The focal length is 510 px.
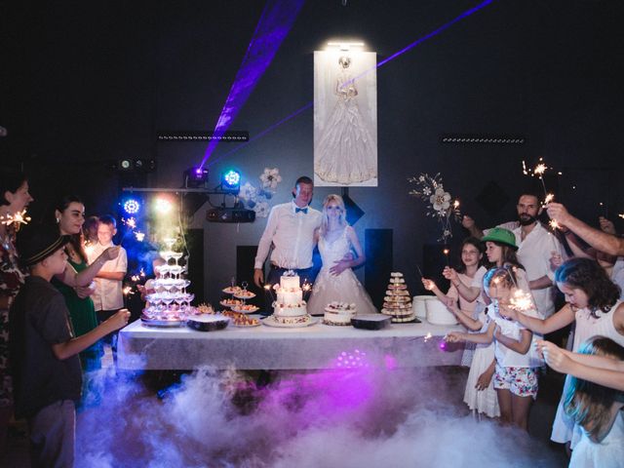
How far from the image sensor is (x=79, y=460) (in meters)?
3.48

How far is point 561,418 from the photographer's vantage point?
3.36m

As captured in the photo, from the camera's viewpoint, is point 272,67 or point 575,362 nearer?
point 575,362

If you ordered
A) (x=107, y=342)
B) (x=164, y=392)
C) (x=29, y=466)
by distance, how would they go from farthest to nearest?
(x=107, y=342) → (x=164, y=392) → (x=29, y=466)

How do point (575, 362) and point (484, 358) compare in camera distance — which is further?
point (484, 358)

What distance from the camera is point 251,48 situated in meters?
7.05

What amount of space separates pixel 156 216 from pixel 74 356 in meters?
4.44

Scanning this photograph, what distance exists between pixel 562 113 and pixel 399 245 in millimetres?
3048

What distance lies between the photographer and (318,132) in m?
7.08

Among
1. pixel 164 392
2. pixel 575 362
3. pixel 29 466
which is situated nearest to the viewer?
pixel 575 362

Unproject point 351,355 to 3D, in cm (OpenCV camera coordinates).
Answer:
(30, 92, 386)

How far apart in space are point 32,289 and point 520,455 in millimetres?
3219

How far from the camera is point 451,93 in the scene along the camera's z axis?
285 inches

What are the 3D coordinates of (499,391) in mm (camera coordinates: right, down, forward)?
(1272, 1067, 3467)

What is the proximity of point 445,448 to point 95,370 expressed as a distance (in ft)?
8.68

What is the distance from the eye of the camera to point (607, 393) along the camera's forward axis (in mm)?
2506

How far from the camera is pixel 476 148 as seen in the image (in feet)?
23.9

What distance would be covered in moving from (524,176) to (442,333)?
431 cm

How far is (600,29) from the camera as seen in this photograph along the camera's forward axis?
7.41m

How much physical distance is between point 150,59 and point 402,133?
11.9ft

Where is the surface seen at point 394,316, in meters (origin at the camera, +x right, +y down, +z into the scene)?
(0.69, 0.69, 4.27)

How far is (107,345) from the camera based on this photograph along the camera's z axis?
250 inches

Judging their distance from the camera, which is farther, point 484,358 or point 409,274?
point 409,274
